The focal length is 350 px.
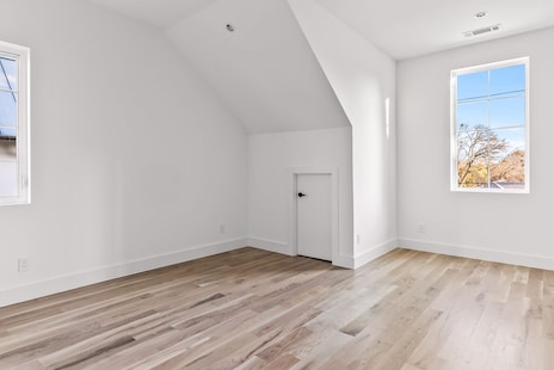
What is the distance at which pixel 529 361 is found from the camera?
2.34m

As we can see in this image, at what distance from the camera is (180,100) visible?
14.5 ft

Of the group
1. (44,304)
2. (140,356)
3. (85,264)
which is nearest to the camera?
(140,356)

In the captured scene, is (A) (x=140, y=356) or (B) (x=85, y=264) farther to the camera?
(B) (x=85, y=264)

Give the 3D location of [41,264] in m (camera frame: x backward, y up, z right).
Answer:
(-3.13, -0.75, -2.22)

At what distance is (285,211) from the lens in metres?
5.04

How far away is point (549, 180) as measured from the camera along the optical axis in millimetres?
4442

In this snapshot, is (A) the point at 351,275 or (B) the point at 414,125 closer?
(A) the point at 351,275

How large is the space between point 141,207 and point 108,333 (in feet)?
5.74

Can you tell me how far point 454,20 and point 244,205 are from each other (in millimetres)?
3588

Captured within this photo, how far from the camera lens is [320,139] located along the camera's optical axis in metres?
4.70

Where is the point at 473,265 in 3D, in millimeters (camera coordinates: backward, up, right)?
(-4572, -1002, 2426)

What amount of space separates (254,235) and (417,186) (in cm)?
254

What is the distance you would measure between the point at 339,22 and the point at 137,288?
12.1 ft

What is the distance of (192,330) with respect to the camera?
261 centimetres

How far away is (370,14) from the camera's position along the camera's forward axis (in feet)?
13.0

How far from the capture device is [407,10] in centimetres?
383

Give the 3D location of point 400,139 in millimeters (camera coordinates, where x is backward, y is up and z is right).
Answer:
(-5518, 709, 1874)

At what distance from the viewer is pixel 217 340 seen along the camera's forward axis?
2.46 meters

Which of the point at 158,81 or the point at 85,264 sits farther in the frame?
the point at 158,81

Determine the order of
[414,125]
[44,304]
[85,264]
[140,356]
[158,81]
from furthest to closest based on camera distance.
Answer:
1. [414,125]
2. [158,81]
3. [85,264]
4. [44,304]
5. [140,356]

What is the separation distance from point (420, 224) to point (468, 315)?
95.8 inches

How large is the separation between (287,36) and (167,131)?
72.0 inches
